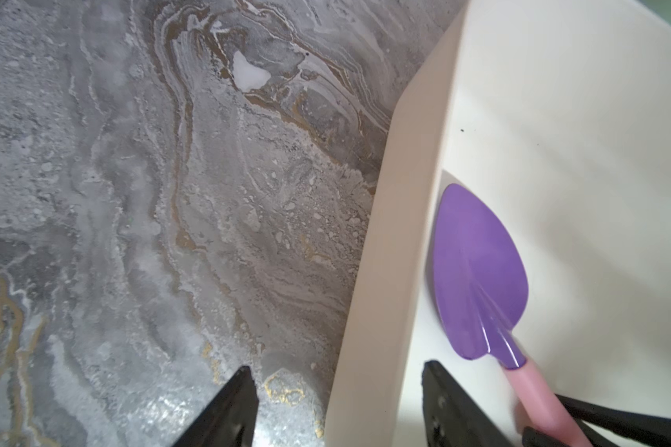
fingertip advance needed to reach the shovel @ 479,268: 7.2 centimeters
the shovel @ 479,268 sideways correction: right 8.7 centimeters
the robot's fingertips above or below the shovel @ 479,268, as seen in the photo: below
